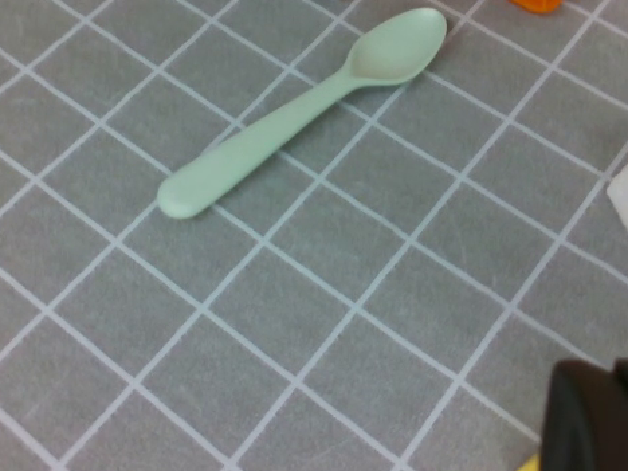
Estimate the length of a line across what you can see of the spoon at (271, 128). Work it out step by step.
Real size ~ 16.3 cm
Opposite edges: (159, 200), (445, 20)
Size in pixels = sqrt((445 - 159)**2 + (200 - 20)**2) = 338 px
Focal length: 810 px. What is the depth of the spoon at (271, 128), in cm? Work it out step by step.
Depth = focal length * real size / size in pixels = 810 * 16.3 / 338 = 39.1 cm
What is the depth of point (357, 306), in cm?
33.6
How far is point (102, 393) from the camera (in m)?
0.32
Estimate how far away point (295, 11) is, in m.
0.41
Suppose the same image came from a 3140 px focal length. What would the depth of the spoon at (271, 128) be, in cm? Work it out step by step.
Depth = focal length * real size / size in pixels = 3140 * 16.3 / 338 = 151.4 cm
